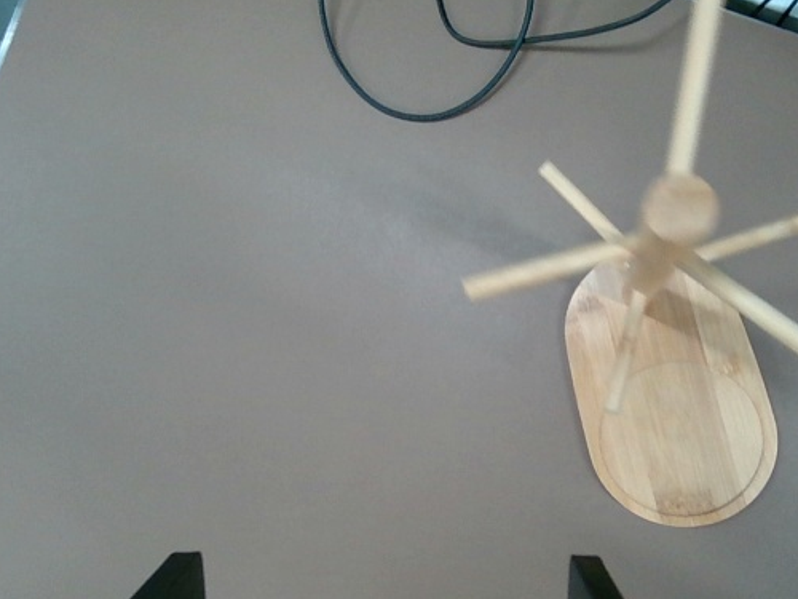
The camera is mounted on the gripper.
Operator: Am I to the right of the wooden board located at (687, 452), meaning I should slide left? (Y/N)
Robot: N
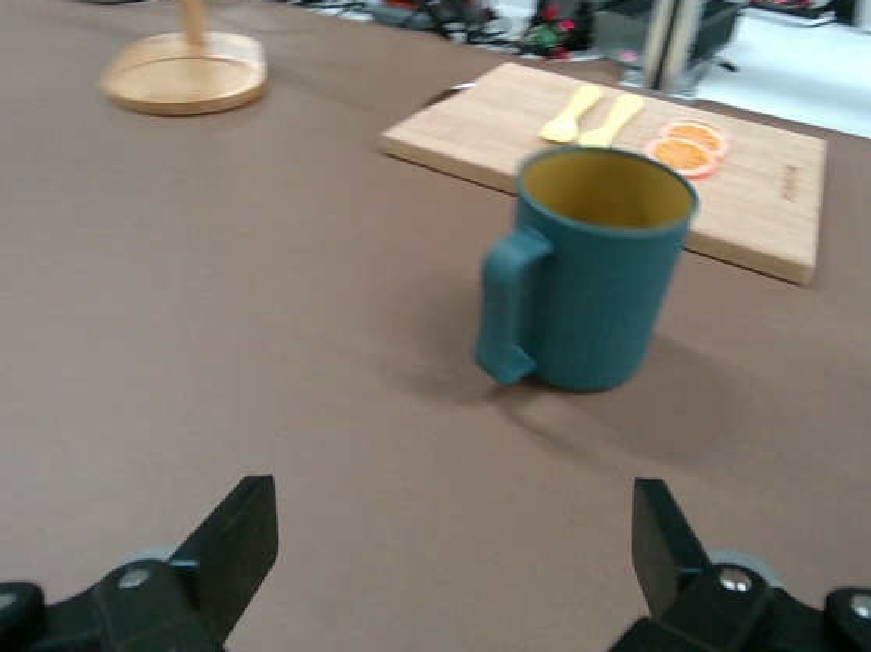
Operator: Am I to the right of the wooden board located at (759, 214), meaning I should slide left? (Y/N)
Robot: N
